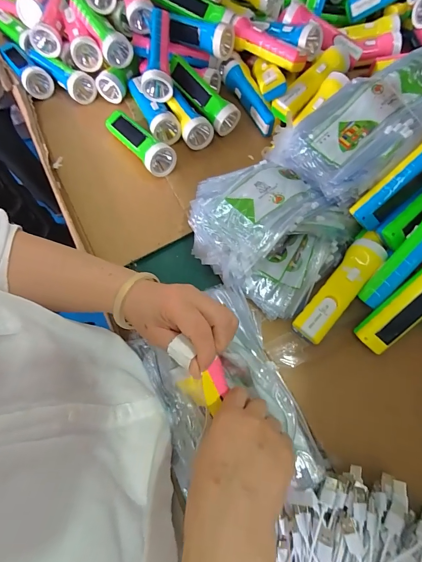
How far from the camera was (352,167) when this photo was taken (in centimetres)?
41.5

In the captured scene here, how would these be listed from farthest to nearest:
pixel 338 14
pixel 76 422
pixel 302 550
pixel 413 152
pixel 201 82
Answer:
pixel 338 14 > pixel 201 82 > pixel 413 152 > pixel 302 550 > pixel 76 422

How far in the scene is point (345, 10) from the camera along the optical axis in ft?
2.084

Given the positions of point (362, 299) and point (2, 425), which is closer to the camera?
point (2, 425)

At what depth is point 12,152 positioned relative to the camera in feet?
3.660

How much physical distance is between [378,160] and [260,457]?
0.386 meters

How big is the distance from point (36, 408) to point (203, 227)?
30.6 cm

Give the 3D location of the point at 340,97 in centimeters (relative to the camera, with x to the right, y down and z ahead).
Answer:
(19.2, -27.1, 45.3)

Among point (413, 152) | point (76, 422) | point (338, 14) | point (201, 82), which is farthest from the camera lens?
point (338, 14)

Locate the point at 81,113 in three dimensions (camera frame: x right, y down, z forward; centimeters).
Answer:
(-26.3, -34.2, 65.6)

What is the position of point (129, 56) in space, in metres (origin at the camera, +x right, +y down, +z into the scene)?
(-0.154, -0.427, 0.606)

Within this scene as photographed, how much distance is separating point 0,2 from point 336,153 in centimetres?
85.5

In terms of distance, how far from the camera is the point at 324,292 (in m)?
0.414

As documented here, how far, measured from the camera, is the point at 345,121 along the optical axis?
0.439m

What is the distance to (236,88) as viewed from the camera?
59.4 cm

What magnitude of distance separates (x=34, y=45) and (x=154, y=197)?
1.349ft

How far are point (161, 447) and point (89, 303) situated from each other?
17.9cm

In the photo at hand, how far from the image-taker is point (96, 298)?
1.182 ft

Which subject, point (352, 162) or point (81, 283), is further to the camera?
point (352, 162)

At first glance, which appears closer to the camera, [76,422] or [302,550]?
[76,422]

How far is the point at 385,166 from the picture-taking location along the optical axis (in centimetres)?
39.8

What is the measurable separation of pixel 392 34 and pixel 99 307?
0.719 metres

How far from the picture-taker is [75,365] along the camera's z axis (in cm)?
32.6
